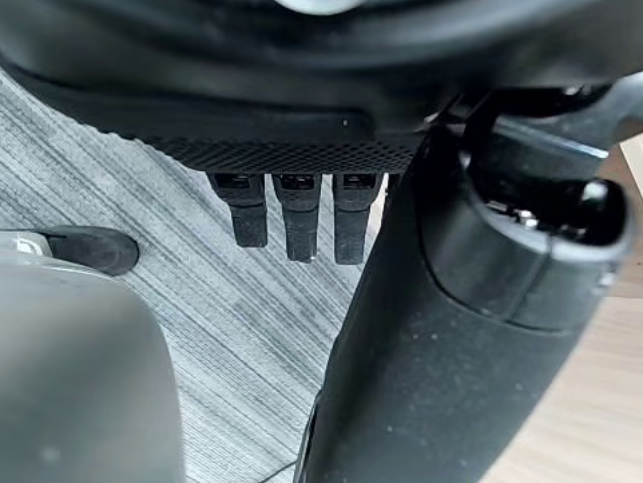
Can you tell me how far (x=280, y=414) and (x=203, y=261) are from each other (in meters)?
0.277

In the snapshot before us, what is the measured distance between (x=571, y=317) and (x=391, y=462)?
4.0 centimetres

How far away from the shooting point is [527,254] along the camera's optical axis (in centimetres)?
4.9

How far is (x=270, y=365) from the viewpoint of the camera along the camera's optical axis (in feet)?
2.085

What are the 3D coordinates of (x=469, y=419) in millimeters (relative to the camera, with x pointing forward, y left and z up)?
(64, -24, -29)

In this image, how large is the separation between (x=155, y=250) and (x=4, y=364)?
42.9 centimetres

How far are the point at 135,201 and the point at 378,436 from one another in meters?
0.530

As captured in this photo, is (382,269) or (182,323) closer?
(382,269)

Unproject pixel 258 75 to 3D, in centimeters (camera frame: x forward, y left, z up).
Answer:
(4.9, 0.7, 2.0)

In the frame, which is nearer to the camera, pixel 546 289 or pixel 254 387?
pixel 546 289

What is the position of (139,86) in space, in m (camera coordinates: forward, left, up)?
(0.052, 0.023, 0.020)

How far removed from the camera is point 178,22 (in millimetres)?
45

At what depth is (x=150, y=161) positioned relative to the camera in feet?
1.752

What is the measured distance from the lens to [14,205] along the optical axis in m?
0.488

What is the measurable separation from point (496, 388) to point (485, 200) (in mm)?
29

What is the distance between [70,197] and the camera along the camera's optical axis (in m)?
0.506

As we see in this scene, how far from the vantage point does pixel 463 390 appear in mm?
61

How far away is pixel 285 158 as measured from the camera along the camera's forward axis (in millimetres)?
93

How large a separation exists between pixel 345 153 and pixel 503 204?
0.123 ft

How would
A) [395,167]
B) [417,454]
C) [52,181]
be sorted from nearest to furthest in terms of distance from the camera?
[417,454] < [395,167] < [52,181]

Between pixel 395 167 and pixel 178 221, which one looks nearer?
pixel 395 167

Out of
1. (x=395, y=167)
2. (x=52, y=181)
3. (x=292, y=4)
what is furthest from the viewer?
(x=52, y=181)

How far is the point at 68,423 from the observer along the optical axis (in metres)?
0.130
